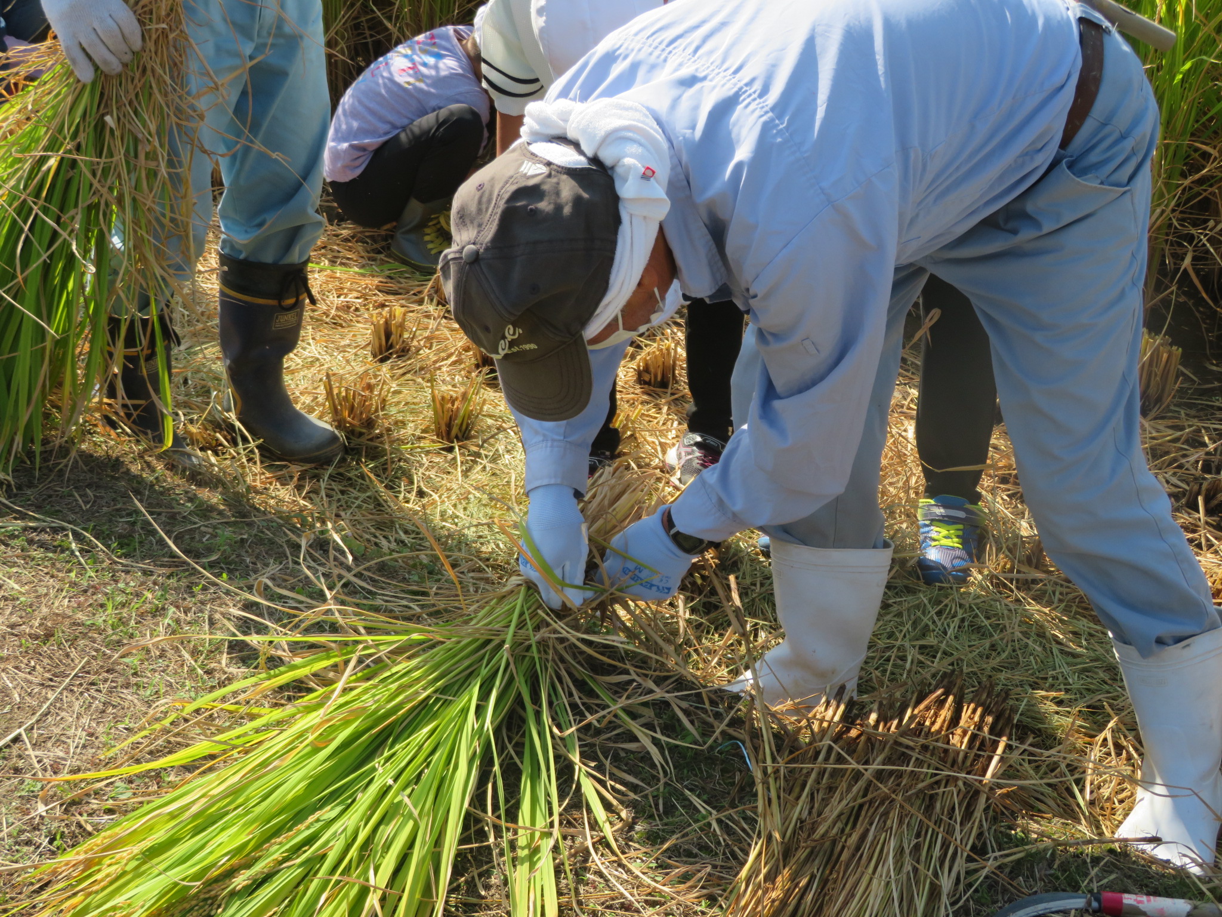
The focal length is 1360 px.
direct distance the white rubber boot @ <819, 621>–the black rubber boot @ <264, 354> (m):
0.95
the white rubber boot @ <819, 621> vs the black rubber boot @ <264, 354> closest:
white rubber boot
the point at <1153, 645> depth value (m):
1.53
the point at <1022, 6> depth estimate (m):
1.41
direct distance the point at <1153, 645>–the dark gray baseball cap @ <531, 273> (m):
0.82
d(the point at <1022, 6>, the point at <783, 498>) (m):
0.57
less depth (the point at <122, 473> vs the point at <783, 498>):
point at <783, 498>
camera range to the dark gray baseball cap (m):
1.29
